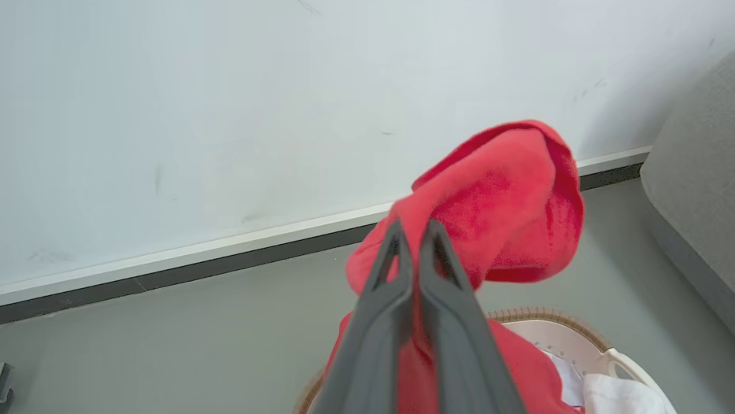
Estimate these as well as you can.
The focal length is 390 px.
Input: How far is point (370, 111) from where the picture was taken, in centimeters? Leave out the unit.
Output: 47.0
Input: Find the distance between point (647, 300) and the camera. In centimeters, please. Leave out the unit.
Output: 51.0
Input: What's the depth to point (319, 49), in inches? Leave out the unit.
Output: 16.0
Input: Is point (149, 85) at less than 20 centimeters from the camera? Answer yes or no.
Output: No
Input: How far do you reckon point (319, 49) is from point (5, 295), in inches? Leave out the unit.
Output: 21.4
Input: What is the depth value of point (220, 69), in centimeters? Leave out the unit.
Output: 40.4
